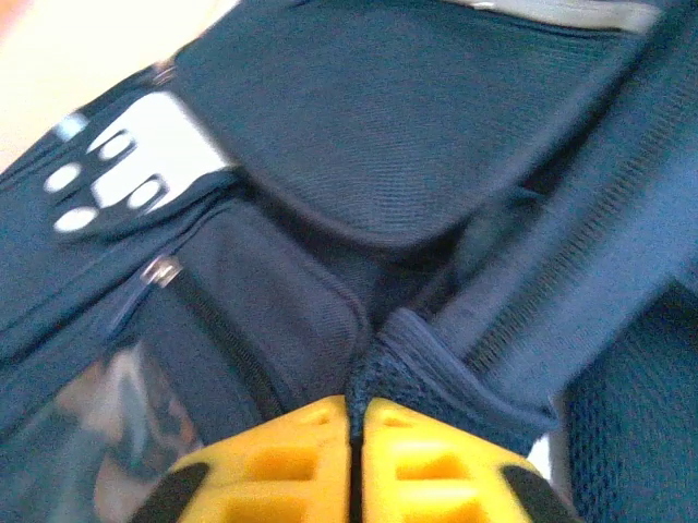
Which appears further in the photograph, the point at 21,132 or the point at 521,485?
the point at 21,132

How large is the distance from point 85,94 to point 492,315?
390mm

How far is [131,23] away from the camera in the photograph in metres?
0.382

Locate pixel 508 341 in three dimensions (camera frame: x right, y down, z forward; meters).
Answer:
(0.037, 0.018, 0.099)

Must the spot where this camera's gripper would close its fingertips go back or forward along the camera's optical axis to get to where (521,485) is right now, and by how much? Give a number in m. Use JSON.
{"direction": "back", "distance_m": 0.034}

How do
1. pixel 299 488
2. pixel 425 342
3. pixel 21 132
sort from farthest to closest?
pixel 21 132 → pixel 425 342 → pixel 299 488

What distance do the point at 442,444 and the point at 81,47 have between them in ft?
1.380

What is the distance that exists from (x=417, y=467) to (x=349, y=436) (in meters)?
0.012

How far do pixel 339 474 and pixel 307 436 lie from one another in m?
0.013

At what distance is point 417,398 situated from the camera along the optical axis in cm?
9.5

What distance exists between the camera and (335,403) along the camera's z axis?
0.087 meters

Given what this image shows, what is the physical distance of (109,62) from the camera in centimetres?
37.1

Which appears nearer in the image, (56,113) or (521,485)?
(521,485)

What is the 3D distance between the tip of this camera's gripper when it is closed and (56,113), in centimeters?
37.3

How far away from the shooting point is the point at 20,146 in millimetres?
323

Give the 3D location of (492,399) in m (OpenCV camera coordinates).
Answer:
(0.032, 0.030, 0.095)

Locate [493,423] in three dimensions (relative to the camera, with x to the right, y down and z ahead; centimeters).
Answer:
(3.3, 3.6, 9.6)

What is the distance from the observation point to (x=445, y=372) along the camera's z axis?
0.095 meters

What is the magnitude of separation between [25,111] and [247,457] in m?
0.374

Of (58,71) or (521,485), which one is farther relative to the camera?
(58,71)

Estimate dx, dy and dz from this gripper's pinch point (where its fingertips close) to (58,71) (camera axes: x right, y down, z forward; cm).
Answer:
(-23.1, -18.8, 24.6)

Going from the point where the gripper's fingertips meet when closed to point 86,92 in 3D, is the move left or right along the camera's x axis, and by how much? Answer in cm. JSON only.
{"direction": "left", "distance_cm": 21.9}

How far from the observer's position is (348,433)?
75 millimetres

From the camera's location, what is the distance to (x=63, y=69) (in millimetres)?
343

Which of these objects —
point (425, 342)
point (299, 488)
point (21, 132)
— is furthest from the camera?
point (21, 132)

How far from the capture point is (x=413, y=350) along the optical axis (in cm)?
9.7
